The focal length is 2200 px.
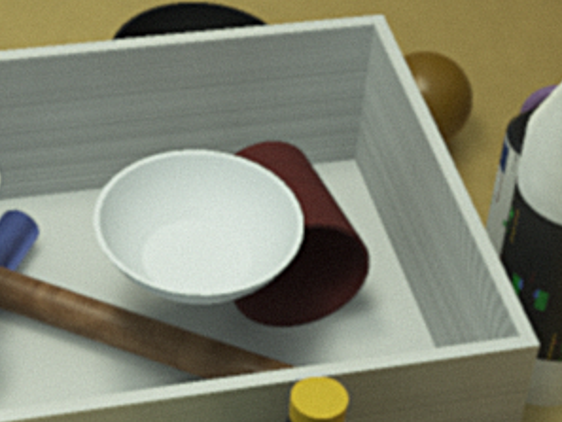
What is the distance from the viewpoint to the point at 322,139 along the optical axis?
1.48 meters

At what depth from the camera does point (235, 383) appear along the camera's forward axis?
1.18 metres

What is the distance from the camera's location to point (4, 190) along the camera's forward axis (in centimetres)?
143.5

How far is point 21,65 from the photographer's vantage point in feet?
4.49

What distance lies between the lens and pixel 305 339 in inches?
53.98

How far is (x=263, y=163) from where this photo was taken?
1.37m

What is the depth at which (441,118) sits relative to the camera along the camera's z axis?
147.7cm
